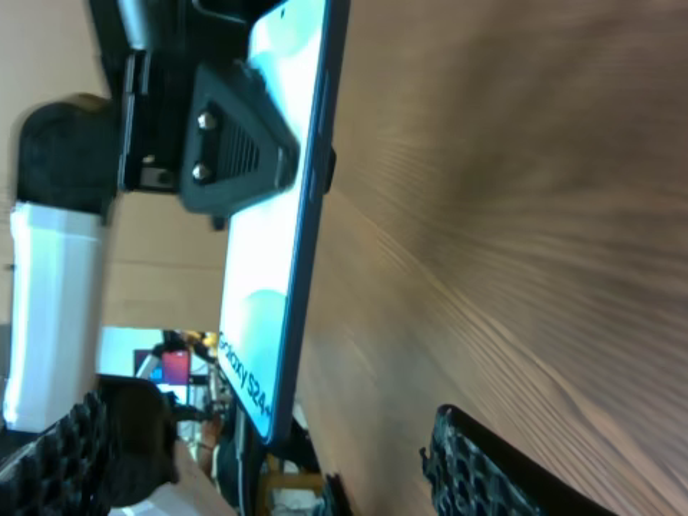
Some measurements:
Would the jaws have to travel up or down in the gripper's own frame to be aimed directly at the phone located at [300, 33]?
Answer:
You'd move up.
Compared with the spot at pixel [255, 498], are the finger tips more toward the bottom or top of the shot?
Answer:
The finger tips are closer to the top edge than the spot at pixel [255, 498].
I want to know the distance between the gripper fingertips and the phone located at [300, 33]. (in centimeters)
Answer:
Distance from the fingertips to the phone located at [300, 33]: 11.9 cm.
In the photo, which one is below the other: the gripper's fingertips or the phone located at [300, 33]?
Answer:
In the photo, the gripper's fingertips are below the phone located at [300, 33].
